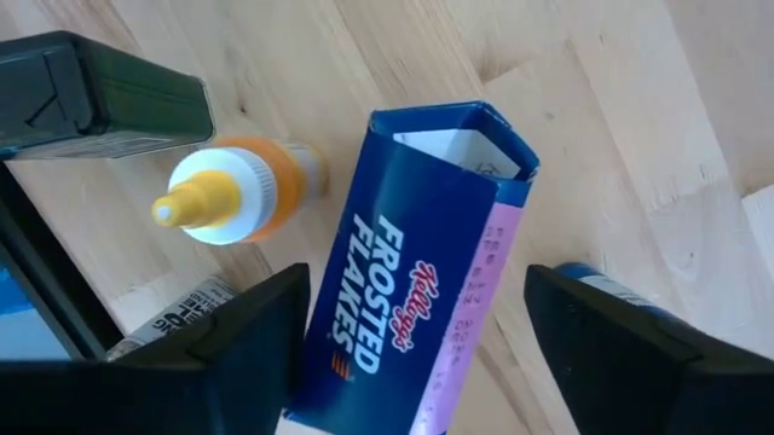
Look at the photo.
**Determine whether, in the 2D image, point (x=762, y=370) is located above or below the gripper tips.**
below

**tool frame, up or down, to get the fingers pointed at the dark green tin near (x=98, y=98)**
up

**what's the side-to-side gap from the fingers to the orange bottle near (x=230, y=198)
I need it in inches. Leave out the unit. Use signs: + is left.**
2.0

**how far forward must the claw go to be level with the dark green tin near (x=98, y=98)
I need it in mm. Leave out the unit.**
28

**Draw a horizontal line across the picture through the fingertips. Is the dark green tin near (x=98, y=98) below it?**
no

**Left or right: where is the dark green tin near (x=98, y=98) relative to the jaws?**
left

